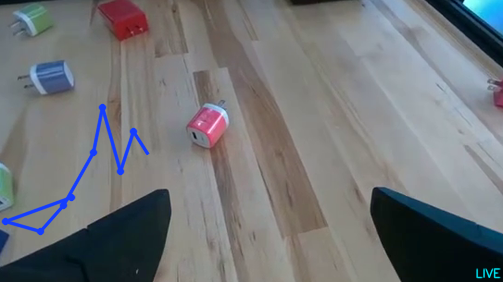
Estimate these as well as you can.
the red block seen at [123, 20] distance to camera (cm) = 39.9
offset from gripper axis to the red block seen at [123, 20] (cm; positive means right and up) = -17.9, +7.4
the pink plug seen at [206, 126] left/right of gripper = left
